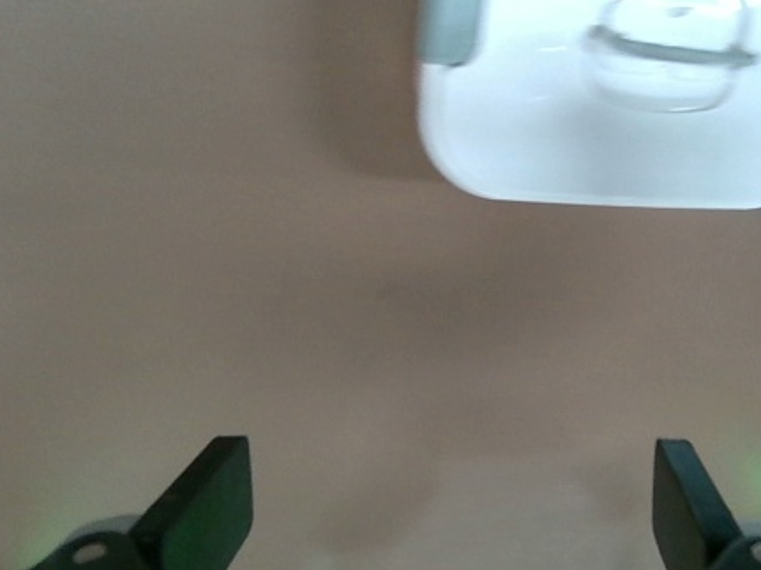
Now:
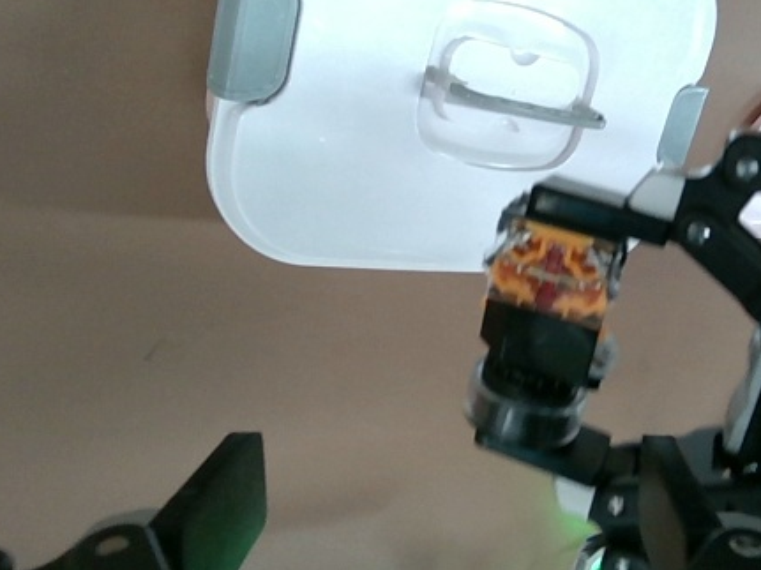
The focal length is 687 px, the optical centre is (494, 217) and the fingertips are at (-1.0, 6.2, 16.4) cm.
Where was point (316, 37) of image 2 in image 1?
[502, 10]
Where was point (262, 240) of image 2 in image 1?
[468, 180]
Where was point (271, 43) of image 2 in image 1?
[466, 16]
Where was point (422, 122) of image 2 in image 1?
[590, 74]
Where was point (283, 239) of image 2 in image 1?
[484, 176]
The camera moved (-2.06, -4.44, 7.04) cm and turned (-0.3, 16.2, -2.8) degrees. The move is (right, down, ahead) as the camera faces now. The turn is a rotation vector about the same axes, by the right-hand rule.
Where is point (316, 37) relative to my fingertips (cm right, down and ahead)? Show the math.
Match in image 1: (502, 10)
Lens distortion: small
Corrected for the turn = (502, 10) rotated by (0.3, -16.2, 2.8) degrees = (314, -6)
Parallax in y = -6 - 37 = -43 px
Pixels from centre = -6 - 217 = -223 px
Depth = (focal length · move down - pixels from centre · move ahead) / parallax = (687 · (-4.44) - (-223) · 7.04) / (-43) = (-3050.28 - (-1569.92)) / (-43) = -1480.36 / (-43) = 34.4 cm
Right of the camera = (x - centre x) · depth / focal length = (316 - 494) · 34.4 / 687 = -8.9 cm
Down from the camera = (y - centre y) · depth / focal length = (37 - 217) · 34.4 / 687 = -9.0 cm
Offset = (right, down, depth) - fingertips = (-8.9, -9.0, 34.4) - (-1.0, 6.2, 16.4) = (-7.9, -15.2, 18.0) cm
Is that point where the fingertips would close? no
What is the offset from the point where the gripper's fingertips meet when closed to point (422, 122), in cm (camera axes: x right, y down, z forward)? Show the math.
Match in image 1: (590, 74)
Lens distortion: small
Corrected for the turn = (590, 74) rotated by (0.3, -16.2, 2.8) degrees = (402, 70)
Parallax in y = 70 - 122 = -52 px
Pixels from centre = 70 - 217 = -147 px
Depth = (focal length · move down - pixels from centre · move ahead) / parallax = (687 · (-4.44) - (-147) · 7.04) / (-52) = (-3050.28 - (-1034.88)) / (-52) = -2015.4 / (-52) = 38.8 cm
Right of the camera = (x - centre x) · depth / focal length = (422 - 494) · 38.8 / 687 = -4.1 cm
Down from the camera = (y - centre y) · depth / focal length = (122 - 217) · 38.8 / 687 = -5.4 cm
Offset = (right, down, depth) - fingertips = (-4.1, -5.4, 38.8) - (-1.0, 6.2, 16.4) = (-3.1, -11.6, 22.4) cm
Is that point where the fingertips would close? no
